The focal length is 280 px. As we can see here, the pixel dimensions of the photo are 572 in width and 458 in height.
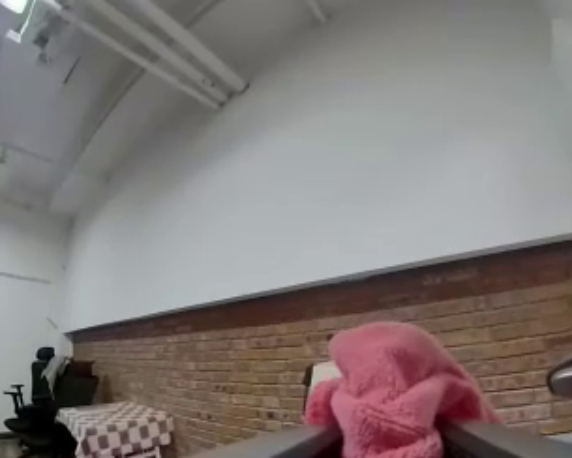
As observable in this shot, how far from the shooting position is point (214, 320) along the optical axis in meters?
1.632

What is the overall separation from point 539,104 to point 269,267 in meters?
1.263

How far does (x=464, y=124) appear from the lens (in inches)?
34.99

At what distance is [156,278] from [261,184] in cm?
101.4

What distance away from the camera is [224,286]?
4.680ft

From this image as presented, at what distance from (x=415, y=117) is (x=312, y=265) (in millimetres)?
724

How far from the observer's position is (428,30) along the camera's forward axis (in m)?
1.133

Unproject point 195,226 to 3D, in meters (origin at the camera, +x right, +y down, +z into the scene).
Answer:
(-0.535, -0.024, 1.741)

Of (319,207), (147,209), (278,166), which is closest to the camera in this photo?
(319,207)

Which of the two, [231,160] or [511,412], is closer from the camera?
[511,412]

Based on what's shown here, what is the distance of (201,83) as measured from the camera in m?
1.828

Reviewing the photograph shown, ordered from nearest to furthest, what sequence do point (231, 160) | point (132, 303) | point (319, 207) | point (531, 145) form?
point (531, 145) < point (319, 207) < point (231, 160) < point (132, 303)

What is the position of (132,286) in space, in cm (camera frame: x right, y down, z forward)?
(-119.1, 39.5, 214.0)

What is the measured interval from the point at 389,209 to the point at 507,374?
72.5 centimetres

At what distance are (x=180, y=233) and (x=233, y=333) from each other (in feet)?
2.370

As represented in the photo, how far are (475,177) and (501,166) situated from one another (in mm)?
99

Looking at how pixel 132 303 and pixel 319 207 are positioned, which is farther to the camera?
pixel 132 303

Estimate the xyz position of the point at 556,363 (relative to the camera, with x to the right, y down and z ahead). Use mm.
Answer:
(839, 410, 557)

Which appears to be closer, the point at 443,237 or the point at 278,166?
the point at 443,237

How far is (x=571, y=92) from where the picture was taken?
0.637 meters

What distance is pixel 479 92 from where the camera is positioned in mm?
886

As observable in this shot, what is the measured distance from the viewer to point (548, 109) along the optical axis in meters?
0.700

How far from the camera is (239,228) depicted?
4.836ft
